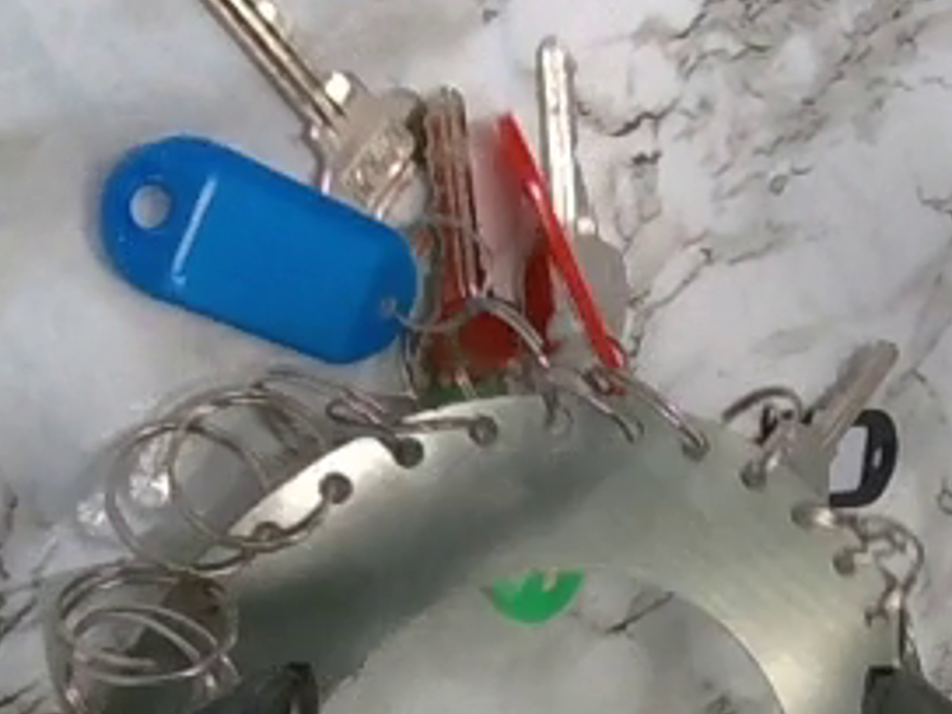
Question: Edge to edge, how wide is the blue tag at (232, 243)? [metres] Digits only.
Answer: 0.021

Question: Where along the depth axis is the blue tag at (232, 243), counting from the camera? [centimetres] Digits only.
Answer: 18.4

